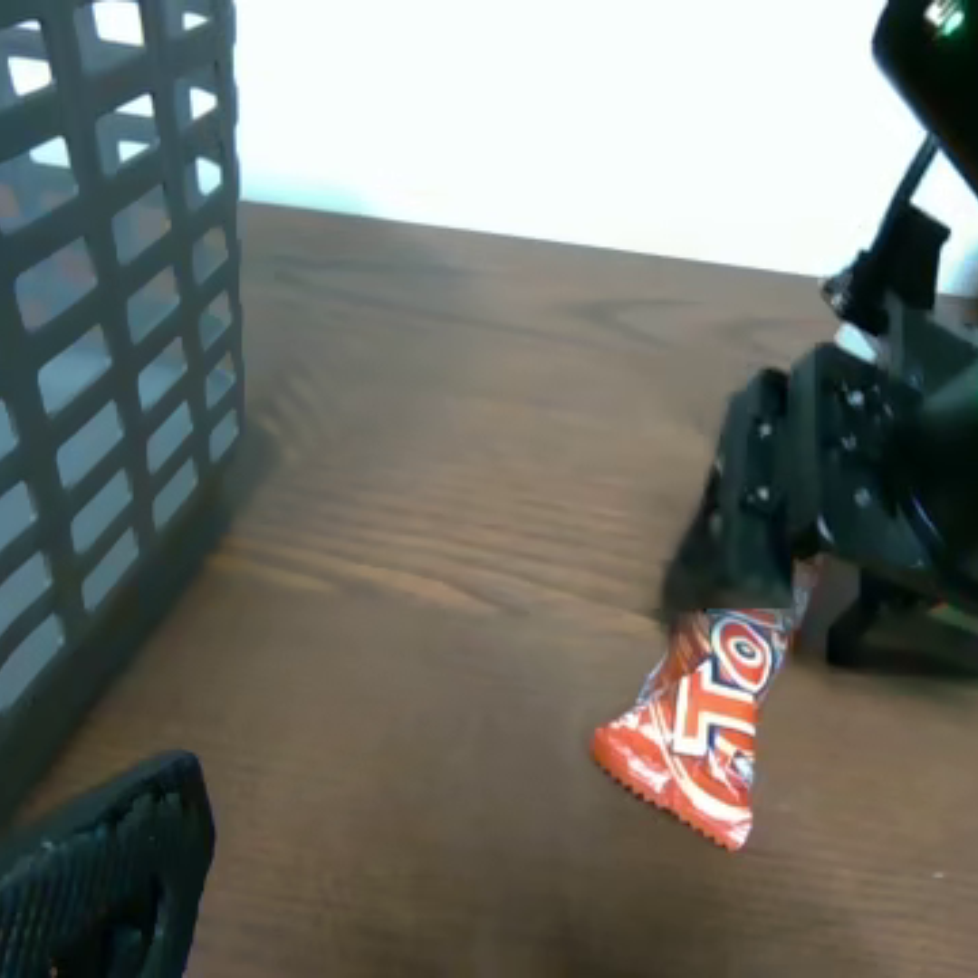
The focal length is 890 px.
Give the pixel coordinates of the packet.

(x=704, y=718)

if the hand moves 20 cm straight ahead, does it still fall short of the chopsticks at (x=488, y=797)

not found

